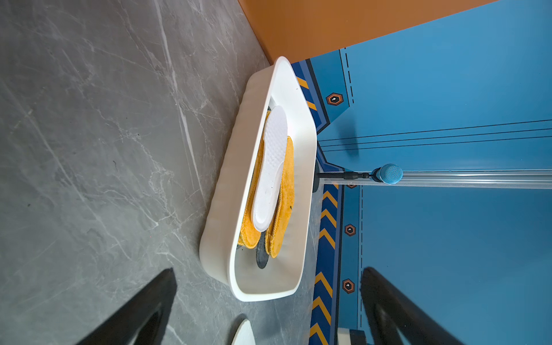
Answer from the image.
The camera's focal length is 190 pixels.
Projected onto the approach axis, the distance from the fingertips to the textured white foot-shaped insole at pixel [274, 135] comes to 27.1 cm.
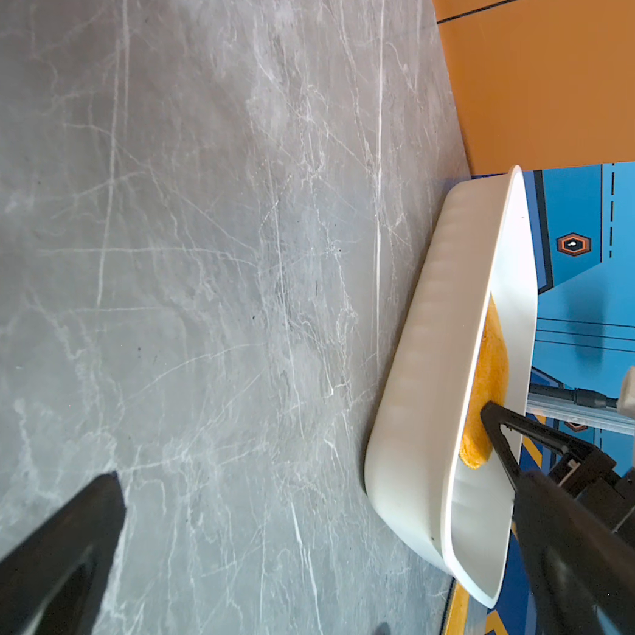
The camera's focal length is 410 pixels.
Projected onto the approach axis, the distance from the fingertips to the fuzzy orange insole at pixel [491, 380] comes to 21.5 cm.
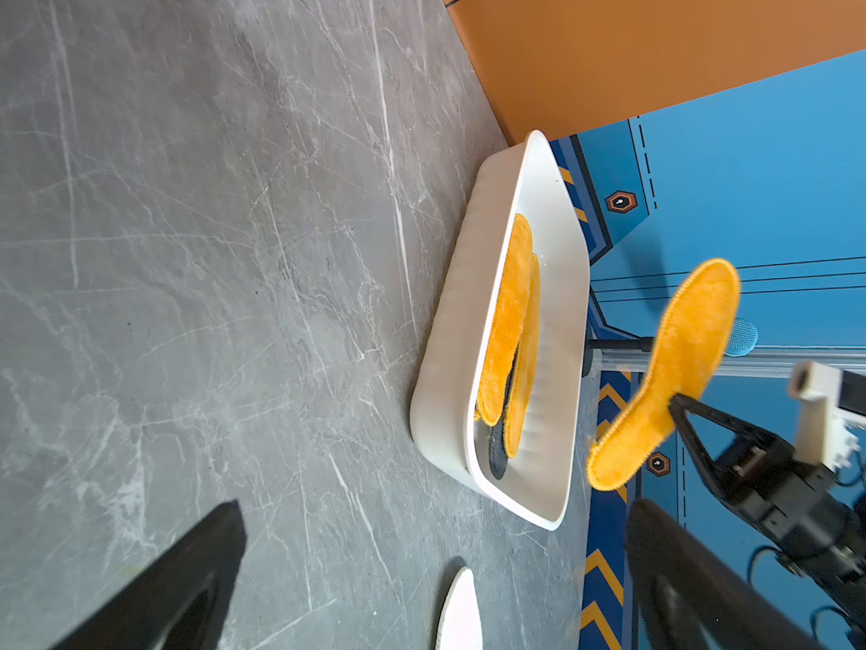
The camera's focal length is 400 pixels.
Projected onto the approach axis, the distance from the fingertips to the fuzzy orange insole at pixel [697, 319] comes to 24.8 cm.
